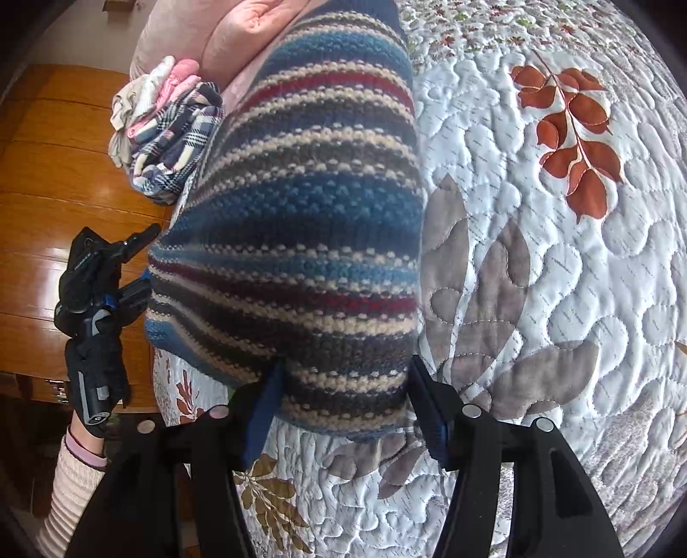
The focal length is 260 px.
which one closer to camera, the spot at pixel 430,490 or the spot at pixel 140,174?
That would be the spot at pixel 430,490.
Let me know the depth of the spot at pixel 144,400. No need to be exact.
It's about 62 inches away.
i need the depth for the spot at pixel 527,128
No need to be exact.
Somewhere near 3 inches.
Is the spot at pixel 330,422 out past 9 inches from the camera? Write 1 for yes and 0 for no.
0
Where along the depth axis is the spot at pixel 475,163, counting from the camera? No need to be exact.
The camera is 4 inches from the spot at pixel 475,163.
